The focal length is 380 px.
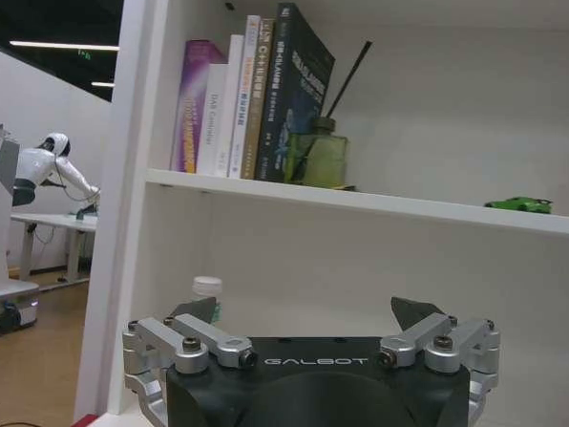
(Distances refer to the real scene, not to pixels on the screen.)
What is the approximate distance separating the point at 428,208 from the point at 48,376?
91.10 inches

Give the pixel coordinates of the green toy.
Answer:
[519, 203]

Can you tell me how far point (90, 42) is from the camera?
6.378 m

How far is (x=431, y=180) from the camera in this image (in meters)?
0.661

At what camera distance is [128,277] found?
0.511 m

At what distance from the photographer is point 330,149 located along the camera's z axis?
1.861 ft

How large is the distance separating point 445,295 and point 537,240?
0.175 m

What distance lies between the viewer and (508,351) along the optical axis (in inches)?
24.86

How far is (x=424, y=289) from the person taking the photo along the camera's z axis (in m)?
0.660

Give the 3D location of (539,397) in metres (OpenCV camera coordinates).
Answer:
(0.427, 0.309, 0.621)

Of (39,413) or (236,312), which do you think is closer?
(236,312)

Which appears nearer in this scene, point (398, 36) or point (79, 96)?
point (398, 36)

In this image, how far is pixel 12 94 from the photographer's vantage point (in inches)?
144.00

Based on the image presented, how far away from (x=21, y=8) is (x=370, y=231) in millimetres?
7309

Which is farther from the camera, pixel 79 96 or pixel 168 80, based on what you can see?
pixel 79 96

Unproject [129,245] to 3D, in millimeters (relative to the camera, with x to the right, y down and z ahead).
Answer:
(-212, 44, 511)

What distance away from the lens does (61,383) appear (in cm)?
196.2

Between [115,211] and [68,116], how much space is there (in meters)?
4.218
